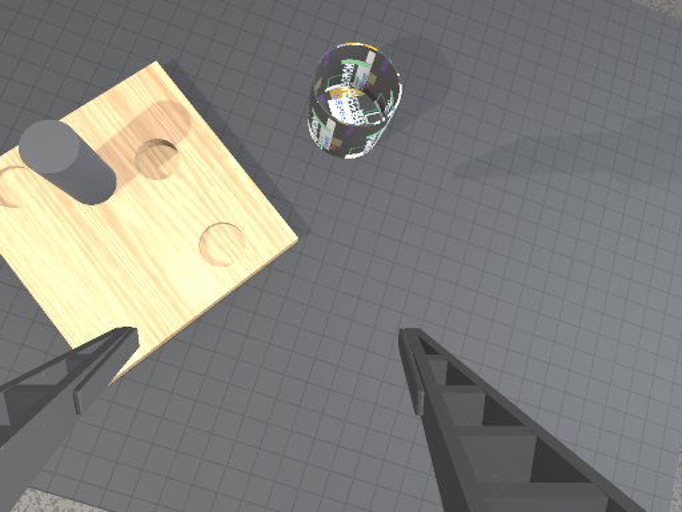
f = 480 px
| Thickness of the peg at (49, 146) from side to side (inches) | 1.3 |
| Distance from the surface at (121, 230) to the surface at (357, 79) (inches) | 8.4 |
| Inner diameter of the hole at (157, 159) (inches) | 1.3 |
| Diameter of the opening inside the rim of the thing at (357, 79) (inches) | 2.4 |
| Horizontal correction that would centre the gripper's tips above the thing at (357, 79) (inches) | 7.2 |
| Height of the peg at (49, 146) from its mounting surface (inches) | 2.7 |
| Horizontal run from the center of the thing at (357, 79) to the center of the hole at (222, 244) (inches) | 5.6 |
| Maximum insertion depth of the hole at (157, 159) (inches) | 0.5 |
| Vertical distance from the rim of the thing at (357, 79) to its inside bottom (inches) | 2.2 |
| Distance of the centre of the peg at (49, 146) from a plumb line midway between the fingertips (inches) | 6.8 |
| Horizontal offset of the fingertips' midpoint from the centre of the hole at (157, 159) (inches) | 6.2 |
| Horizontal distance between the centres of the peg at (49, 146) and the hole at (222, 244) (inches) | 4.1 |
